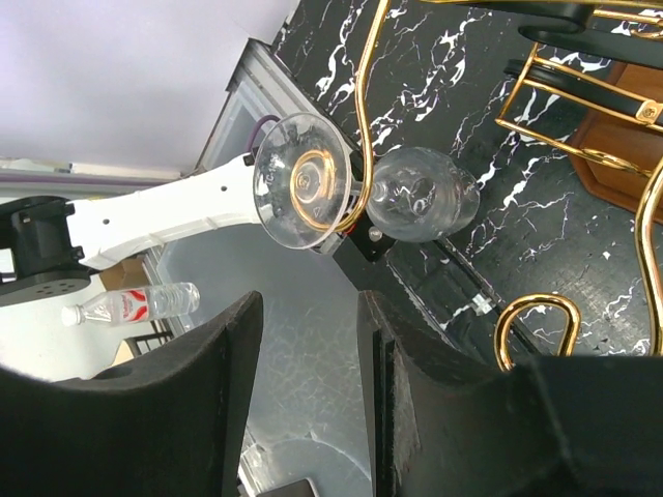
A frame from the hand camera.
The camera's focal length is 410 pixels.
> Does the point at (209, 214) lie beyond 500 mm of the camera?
No
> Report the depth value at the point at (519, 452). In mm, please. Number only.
45
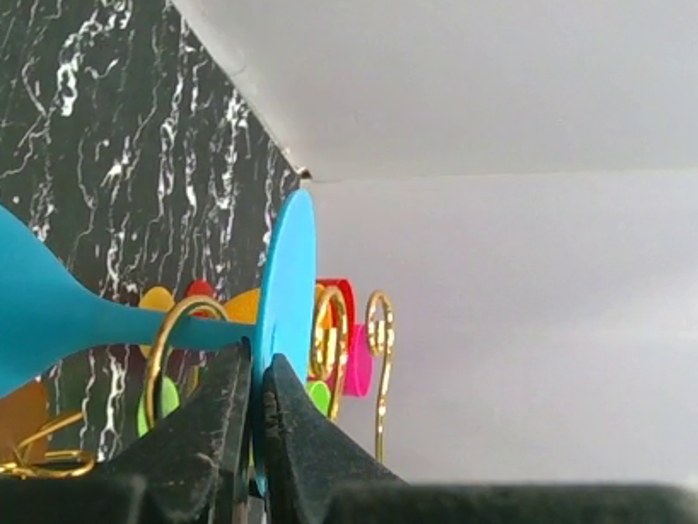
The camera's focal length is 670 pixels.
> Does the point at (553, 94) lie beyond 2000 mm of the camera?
No
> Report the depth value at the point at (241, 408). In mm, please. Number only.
106
